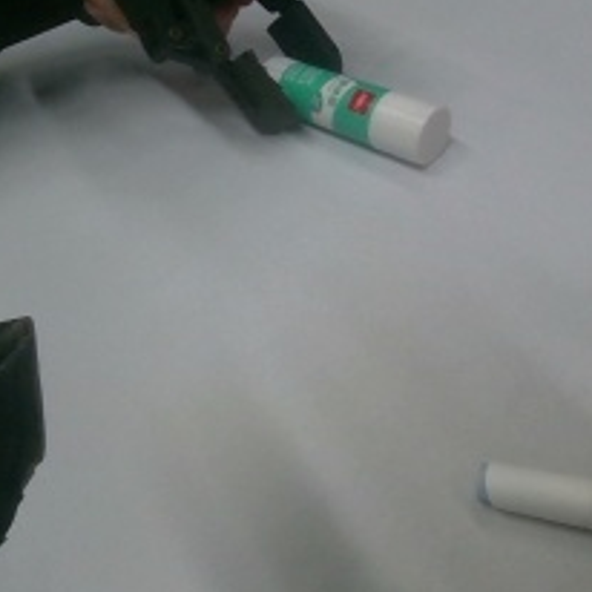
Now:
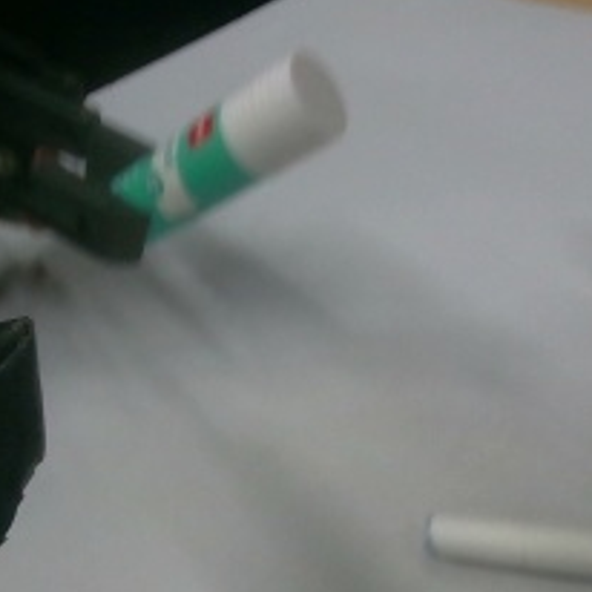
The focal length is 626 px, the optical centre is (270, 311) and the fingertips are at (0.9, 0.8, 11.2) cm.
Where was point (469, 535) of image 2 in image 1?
[527, 489]
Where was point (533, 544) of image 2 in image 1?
out of view
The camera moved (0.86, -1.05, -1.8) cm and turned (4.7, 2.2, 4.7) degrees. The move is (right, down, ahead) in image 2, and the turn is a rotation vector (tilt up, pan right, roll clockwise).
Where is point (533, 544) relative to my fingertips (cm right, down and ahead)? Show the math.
In image 1: out of view, so can't triangulate
Estimated depth ≈ 17.4 cm
Right of the camera = (x − centre x) × depth ÷ focal length = (533 − 270) × 17.4 ÷ 626 = 7.3 cm
Down from the camera = (y − centre y) × depth ÷ focal length = (544 − 311) × 17.4 ÷ 626 = 6.5 cm
Offset = (right, down, depth) − fingertips = (7.3, 6.5, 17.4) − (0.9, 0.8, 11.2) = (6.4, 5.7, 6.2) cm
If I closed now, would that point be between the fingertips? no
